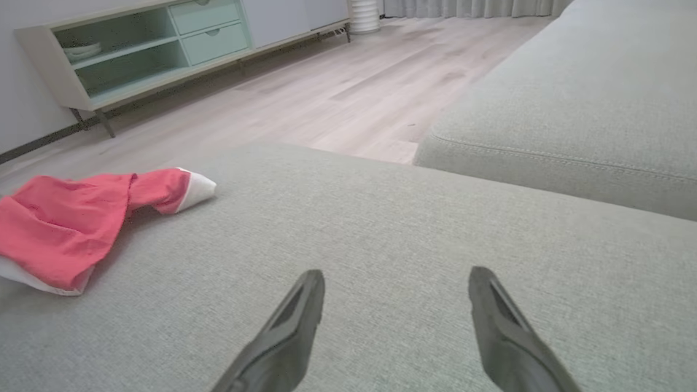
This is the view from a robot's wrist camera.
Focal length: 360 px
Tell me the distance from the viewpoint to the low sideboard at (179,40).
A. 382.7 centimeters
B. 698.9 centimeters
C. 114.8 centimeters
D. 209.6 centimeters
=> D.
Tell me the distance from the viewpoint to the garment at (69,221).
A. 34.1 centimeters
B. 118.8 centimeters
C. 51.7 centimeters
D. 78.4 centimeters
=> A.
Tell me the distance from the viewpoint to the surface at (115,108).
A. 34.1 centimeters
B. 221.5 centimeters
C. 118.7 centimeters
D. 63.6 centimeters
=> B.
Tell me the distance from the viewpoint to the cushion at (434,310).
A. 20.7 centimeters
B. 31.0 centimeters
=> A.
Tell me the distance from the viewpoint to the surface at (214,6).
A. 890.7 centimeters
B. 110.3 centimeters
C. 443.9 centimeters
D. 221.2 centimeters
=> D.
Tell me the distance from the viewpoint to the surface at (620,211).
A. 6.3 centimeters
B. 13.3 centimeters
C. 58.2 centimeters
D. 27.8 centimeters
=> D.
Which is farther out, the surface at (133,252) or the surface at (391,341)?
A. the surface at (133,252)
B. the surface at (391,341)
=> A.
